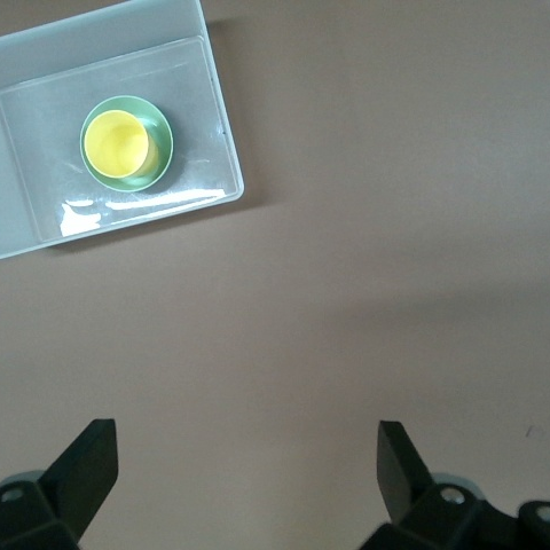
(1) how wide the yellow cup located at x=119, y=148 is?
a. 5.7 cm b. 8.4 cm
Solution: b. 8.4 cm
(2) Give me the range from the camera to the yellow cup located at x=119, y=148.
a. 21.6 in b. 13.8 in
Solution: a. 21.6 in
